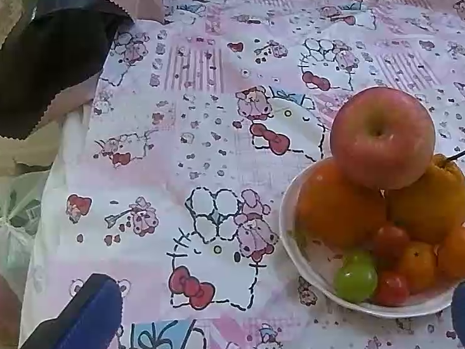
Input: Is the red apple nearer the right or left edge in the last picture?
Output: right
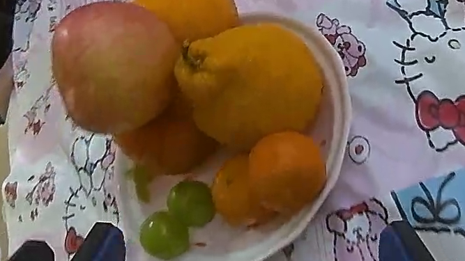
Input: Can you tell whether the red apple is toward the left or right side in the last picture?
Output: left
